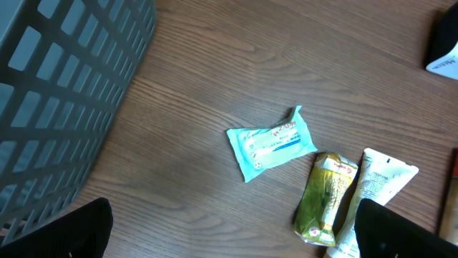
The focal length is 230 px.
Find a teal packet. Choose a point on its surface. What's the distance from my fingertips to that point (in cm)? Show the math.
Where the fingertips would meet: pixel (227, 212), depth ≈ 9.5 cm
Teal packet: pixel (266, 147), depth ≈ 34.9 cm
Forward = object depth - fingertip depth = 34.9 - 9.5 = 25.4 cm
Right of the fingertips ≈ 5.5 cm
Down from the fingertips ≈ -0.8 cm
Total distance = √(forward² + right² + down²) = √(25.4² + 5.5² + (-0.8)²) = 26.0 cm
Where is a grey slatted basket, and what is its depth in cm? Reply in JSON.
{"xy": [75, 42], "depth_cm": 17.8}
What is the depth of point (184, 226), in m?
0.36
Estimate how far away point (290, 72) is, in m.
0.39
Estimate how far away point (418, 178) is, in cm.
40.2
